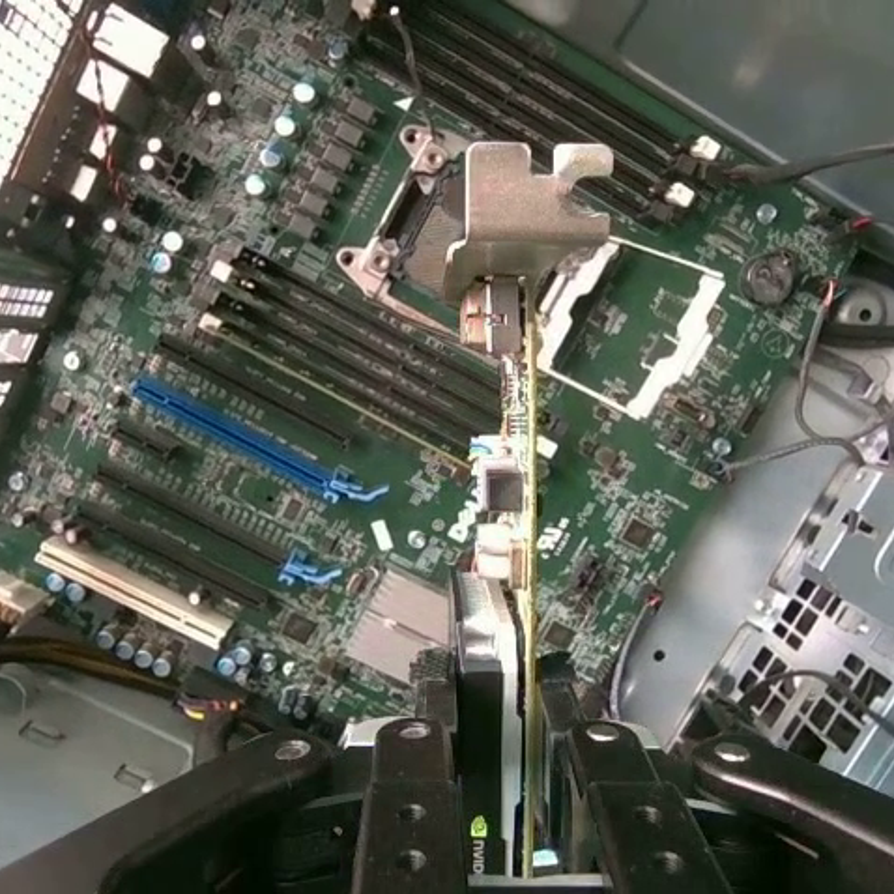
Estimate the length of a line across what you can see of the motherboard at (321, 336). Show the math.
True size ≈ 28.0 cm
Edges: (110, 218), (686, 540)
Apparent size = √((686 - 110)² + (540 - 218)²) = 660 px
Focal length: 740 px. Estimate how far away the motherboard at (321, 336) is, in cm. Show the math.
Distance = focal length · true size / apparent size = 740 · 28.0 / 660 = 31.4 cm
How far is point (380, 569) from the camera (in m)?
0.327
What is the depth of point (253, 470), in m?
0.320
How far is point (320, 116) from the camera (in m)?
0.299
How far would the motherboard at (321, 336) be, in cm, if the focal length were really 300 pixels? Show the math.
Distance = focal length · true size / apparent size = 300 · 28.0 / 660 = 12.7 cm
